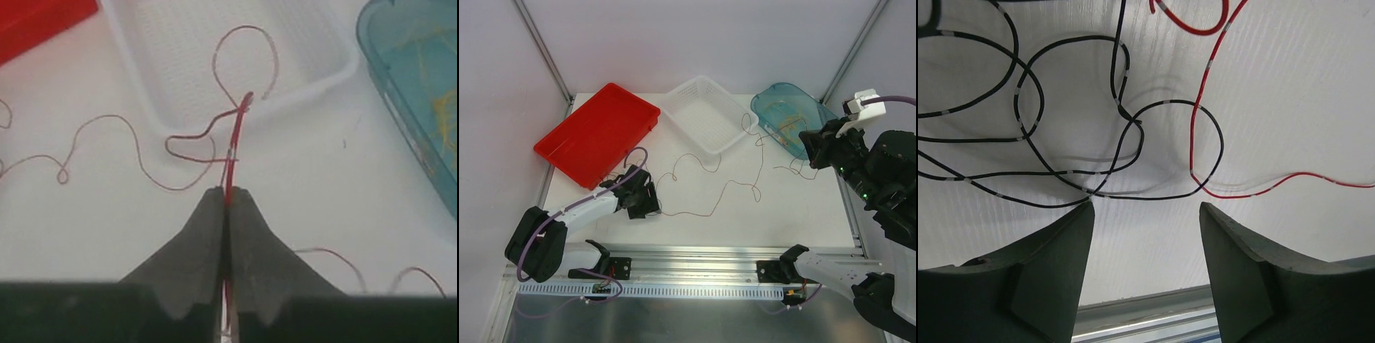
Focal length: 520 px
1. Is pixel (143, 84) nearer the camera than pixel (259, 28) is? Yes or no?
yes
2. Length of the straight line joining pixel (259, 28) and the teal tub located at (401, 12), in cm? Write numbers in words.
twenty centimetres
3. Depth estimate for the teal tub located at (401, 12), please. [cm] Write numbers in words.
seventy-one centimetres
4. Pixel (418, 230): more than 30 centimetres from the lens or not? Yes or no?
yes
